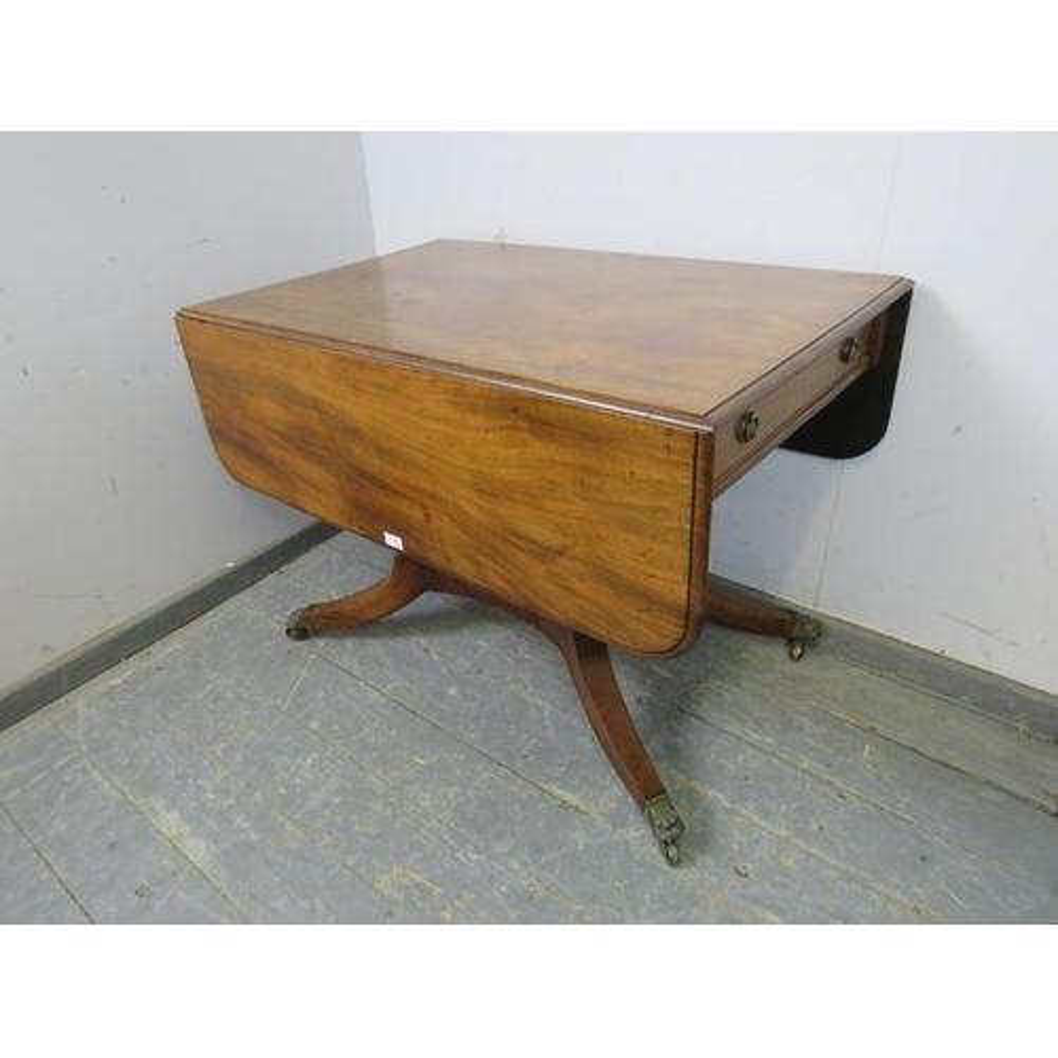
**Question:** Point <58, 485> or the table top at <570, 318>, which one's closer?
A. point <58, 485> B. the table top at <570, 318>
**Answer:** B

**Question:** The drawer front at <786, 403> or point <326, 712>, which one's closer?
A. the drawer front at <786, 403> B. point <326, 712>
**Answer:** A

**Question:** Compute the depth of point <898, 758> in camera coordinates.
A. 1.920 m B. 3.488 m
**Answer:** A

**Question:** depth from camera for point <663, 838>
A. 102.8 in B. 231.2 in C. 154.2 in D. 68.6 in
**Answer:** D

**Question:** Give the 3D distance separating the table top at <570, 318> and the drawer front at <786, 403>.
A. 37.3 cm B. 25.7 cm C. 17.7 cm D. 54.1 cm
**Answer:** A

